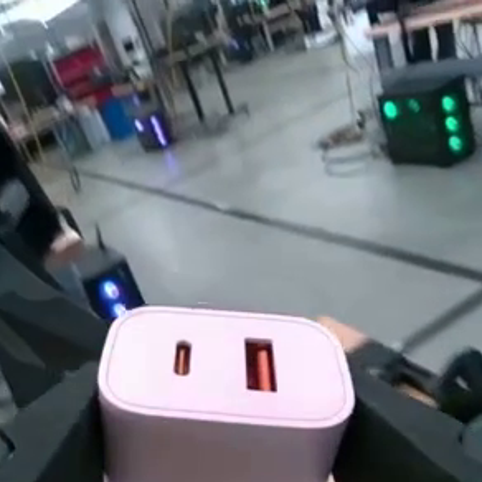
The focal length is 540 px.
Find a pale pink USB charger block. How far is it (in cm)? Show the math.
Pixel: (228, 395)
Endpoints: (104, 428), (337, 446)
Size in pixels = sqrt((337 - 104)**2 + (446 - 428)**2) = 234 px
Physical size ~ 3.6 cm
Depth = focal length * physical size / size in pixels = 540 * 3.6 / 234 = 8.3 cm
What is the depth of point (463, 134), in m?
3.18
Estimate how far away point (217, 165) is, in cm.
517.8
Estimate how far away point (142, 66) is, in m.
5.81
